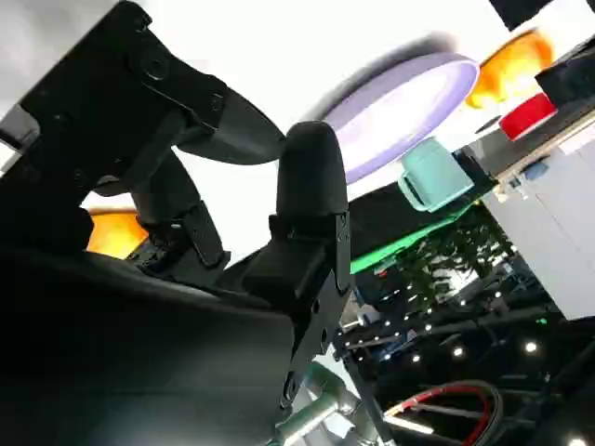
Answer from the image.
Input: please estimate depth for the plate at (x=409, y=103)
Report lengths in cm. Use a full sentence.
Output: From the lens, the plate at (x=409, y=103) is about 34.0 cm away.
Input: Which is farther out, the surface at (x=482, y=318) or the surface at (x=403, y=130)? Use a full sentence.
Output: Of the surface at (x=482, y=318) and the surface at (x=403, y=130), the one with the larger depth is the surface at (x=482, y=318).
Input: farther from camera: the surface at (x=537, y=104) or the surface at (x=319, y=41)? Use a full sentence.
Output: Out of the surface at (x=537, y=104) and the surface at (x=319, y=41), the one further from the camera is the surface at (x=537, y=104).
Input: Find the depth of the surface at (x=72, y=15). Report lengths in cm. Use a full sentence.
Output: From the viewpoint of this photo, the surface at (x=72, y=15) is 12.2 cm away.
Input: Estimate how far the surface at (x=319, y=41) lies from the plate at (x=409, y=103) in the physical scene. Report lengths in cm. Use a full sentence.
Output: The vector from the plate at (x=409, y=103) to the surface at (x=319, y=41) has a length of 16.9 cm.
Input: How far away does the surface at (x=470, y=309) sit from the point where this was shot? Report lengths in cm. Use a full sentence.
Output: The surface at (x=470, y=309) lies at roughly 419.7 cm from the camera.
